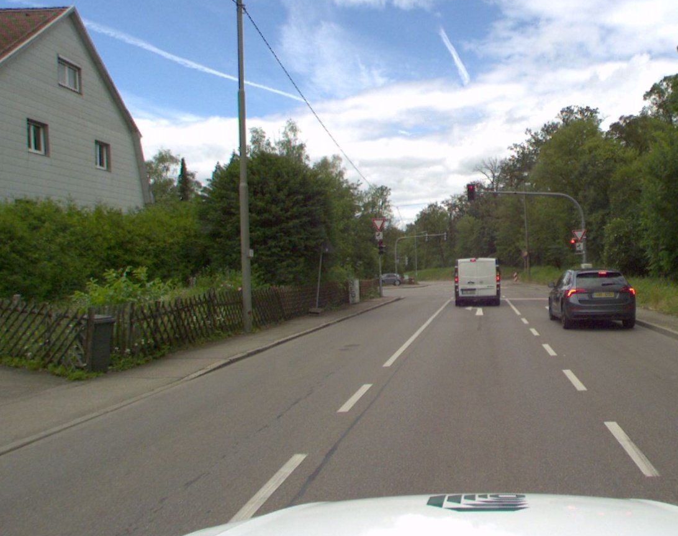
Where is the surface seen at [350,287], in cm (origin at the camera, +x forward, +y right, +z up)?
(2796, 77, -88)

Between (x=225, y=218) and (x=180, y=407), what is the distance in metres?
12.9

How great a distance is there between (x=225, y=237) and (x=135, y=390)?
37.2ft

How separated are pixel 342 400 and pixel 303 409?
494mm

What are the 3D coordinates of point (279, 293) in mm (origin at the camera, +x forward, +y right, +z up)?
(18684, -1543, -738)

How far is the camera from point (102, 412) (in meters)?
8.19

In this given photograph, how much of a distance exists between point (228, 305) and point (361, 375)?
6.81 m

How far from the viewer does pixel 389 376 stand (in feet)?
28.5

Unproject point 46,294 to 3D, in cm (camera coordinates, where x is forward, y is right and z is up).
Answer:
(1538, -631, -59)

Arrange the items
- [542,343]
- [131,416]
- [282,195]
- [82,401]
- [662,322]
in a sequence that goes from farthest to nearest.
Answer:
[282,195] → [662,322] → [542,343] → [82,401] → [131,416]

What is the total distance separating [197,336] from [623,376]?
353 inches

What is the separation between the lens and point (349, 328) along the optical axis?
17.7m

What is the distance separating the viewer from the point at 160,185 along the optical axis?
78599 millimetres

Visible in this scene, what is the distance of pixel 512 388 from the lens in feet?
24.4

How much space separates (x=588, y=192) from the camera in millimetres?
41341

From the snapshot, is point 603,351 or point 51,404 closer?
point 51,404

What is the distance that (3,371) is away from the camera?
1070 centimetres

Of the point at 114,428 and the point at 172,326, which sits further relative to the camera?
the point at 172,326

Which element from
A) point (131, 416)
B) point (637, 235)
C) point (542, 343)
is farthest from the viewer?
point (637, 235)

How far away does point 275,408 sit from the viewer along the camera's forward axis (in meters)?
7.22

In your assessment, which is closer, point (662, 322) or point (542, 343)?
point (542, 343)

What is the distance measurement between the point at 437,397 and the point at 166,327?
22.9 feet

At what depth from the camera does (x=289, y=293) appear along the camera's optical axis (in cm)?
1959
